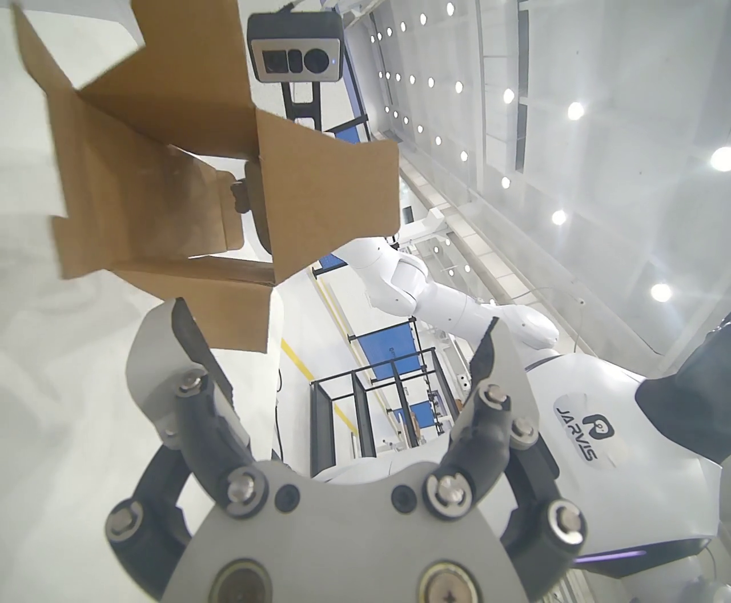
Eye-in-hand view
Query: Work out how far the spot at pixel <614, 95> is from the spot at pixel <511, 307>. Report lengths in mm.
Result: 4110 millimeters
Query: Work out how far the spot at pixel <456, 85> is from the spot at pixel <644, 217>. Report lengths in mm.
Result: 3990 millimeters
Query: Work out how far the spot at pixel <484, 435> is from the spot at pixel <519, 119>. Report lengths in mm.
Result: 5577 millimeters
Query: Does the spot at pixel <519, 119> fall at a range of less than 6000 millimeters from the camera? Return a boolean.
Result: true
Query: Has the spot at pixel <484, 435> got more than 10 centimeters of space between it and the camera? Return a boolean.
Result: false
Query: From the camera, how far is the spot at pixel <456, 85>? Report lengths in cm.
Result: 492.9 centimeters
